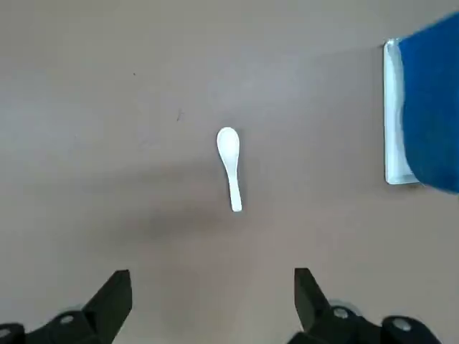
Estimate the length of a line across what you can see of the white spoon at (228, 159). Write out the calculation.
Real size ≈ 12.4 cm
Opposite edges: (227, 127), (230, 199)
Size in the image = √((230 − 227)² + (199 − 127)²) = 72 px
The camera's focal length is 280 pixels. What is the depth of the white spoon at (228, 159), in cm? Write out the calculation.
Distance = focal length × real size / size in the image = 280 × 12.4 / 72 = 48.2 cm
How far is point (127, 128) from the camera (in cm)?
46.3
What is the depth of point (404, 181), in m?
0.478
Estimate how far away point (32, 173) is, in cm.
47.6
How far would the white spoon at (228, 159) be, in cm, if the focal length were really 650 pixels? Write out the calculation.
Distance = focal length × real size / size in the image = 650 × 12.4 / 72 = 111.9 cm
